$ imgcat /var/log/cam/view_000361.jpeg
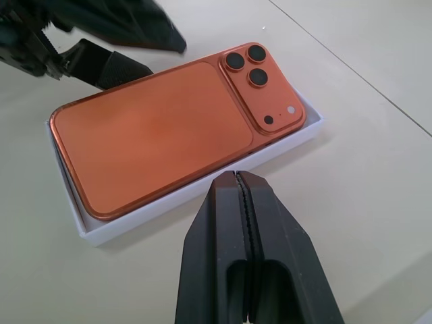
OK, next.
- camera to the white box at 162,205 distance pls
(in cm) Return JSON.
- {"estimate_cm": 15.7}
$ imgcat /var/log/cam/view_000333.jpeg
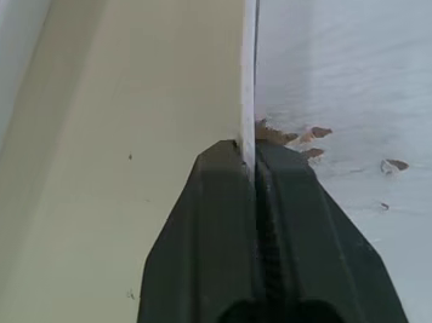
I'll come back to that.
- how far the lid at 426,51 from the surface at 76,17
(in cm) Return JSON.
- {"estimate_cm": 8.0}
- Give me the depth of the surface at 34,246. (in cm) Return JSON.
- {"estimate_cm": 11.8}
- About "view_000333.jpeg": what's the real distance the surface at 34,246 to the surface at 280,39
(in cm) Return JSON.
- {"estimate_cm": 7.7}
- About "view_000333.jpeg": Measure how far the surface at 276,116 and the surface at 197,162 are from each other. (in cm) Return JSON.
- {"estimate_cm": 3.1}
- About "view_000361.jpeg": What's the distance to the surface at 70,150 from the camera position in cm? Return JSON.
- {"estimate_cm": 15.0}
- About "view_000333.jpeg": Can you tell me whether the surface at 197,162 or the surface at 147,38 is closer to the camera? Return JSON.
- {"estimate": "surface at 197,162"}
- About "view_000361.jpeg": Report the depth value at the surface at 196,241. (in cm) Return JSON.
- {"estimate_cm": 6.5}
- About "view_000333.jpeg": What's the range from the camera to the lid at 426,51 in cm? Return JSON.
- {"estimate_cm": 10.4}
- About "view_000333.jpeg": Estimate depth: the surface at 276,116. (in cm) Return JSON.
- {"estimate_cm": 10.5}
